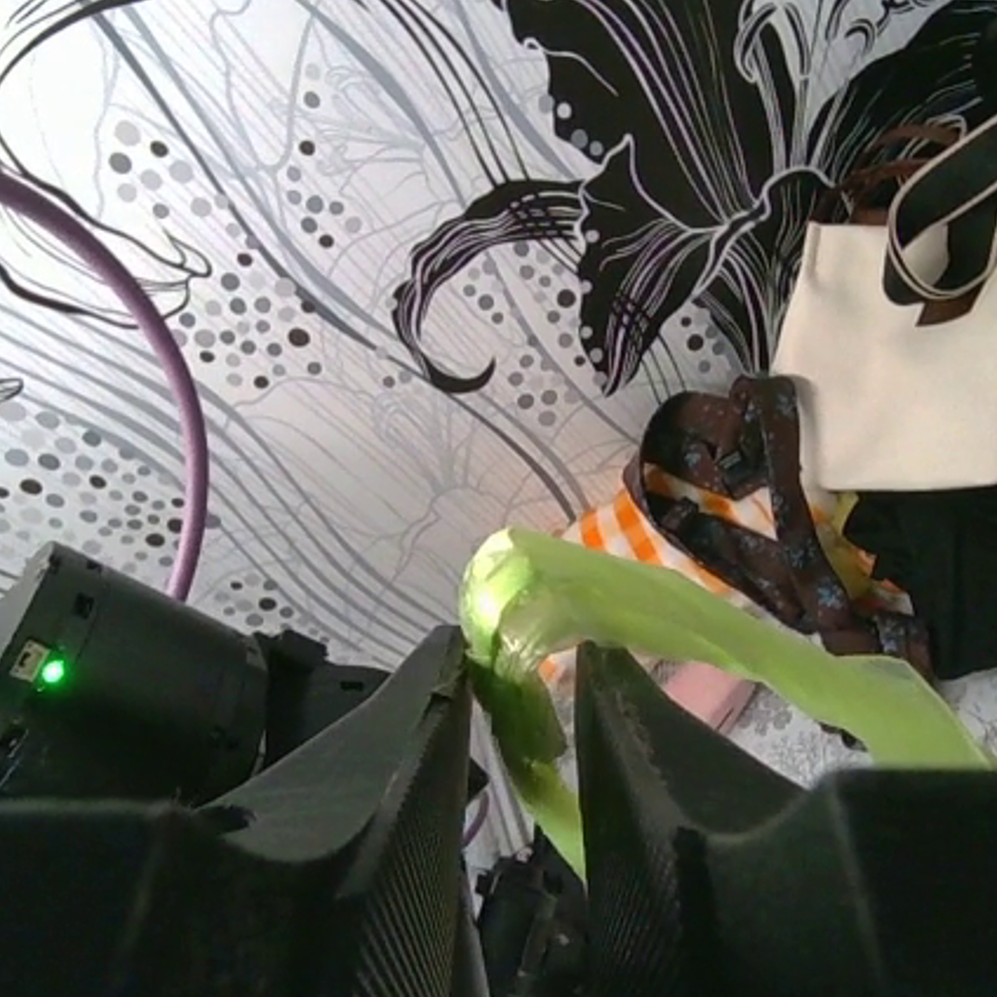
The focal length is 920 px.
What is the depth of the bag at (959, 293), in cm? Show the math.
Actual size ≈ 21.9 cm
Edges: (956, 148), (965, 486)
Apparent size = sqrt((965 - 956)^2 + (486 - 148)^2) = 338 px
Depth = focal length * actual size / apparent size = 920 * 21.9 / 338 = 59.6 cm
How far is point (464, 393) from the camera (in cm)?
75.0
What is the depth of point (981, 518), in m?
0.610
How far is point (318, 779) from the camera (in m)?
0.083
